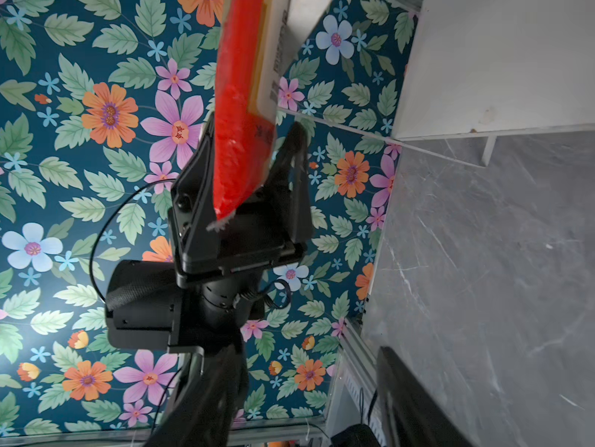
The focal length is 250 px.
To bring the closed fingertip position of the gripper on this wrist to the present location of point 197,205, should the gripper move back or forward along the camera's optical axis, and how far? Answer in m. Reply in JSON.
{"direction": "forward", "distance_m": 0.060}

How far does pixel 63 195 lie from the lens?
47.8 cm

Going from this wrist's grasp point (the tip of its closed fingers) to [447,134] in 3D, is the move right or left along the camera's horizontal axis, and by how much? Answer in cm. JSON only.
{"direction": "right", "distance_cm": 14.0}

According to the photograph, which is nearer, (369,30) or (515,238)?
(515,238)

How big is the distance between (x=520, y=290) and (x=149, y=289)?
1.337 ft

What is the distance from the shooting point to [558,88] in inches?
5.90

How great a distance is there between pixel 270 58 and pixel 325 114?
19.38 inches

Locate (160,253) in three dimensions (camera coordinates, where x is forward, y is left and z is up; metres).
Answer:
(0.539, 0.289, -0.059)

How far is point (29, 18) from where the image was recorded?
16.37 inches

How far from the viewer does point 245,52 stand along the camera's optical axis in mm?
102

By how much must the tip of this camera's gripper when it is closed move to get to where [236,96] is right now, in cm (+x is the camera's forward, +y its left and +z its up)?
(0.9, 2.7, 9.8)

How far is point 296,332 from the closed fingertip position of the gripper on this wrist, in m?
0.604

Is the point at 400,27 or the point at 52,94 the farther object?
the point at 400,27

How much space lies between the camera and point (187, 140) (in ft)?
1.659

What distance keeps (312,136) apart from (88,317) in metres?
0.592

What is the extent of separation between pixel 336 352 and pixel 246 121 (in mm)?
713

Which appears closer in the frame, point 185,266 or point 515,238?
point 185,266

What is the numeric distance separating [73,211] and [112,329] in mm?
385

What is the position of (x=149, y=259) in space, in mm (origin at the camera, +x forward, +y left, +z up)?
(536, 310, -69)

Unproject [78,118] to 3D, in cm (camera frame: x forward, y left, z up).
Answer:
(45.9, 39.6, 17.9)

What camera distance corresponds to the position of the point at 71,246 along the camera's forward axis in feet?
1.634

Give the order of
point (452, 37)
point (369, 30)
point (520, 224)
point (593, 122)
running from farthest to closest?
point (369, 30) > point (520, 224) > point (452, 37) > point (593, 122)

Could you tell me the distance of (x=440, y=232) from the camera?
0.419m

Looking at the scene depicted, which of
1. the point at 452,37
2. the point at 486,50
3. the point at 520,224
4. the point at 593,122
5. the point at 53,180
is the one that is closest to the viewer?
the point at 593,122

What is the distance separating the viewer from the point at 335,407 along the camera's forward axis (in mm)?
669

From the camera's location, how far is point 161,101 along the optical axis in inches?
18.95

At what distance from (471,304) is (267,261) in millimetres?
323
